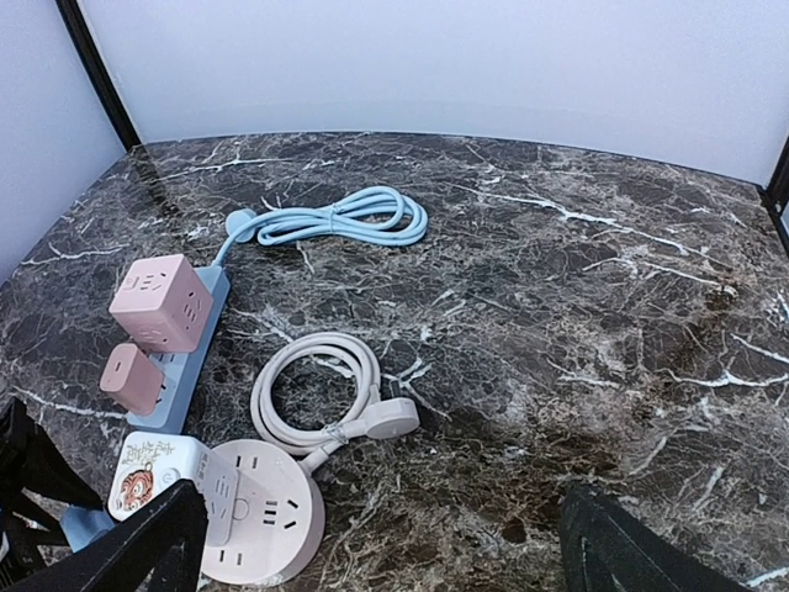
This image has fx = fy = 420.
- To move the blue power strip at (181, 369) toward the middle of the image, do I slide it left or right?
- Right.
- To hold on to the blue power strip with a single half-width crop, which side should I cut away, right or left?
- Right.
